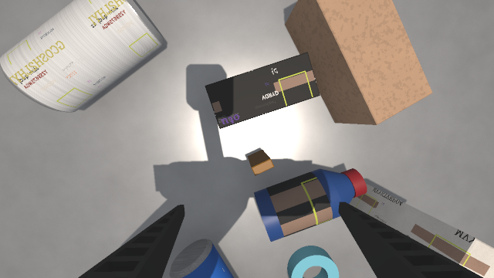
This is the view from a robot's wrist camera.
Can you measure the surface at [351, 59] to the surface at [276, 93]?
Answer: 0.071 m.
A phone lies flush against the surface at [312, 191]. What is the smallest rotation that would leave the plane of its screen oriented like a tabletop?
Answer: 38 degrees.
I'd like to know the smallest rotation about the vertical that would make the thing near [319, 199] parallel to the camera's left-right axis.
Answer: 19 degrees.
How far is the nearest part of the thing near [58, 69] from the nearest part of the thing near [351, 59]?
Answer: 0.131 m.
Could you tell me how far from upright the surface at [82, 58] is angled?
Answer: 56 degrees.
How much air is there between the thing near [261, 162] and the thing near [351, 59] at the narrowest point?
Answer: 0.093 m.
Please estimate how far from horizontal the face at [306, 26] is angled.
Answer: 90 degrees.
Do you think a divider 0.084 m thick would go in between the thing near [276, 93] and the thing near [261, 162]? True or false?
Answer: False.
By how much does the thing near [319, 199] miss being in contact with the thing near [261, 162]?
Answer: 0.028 m.
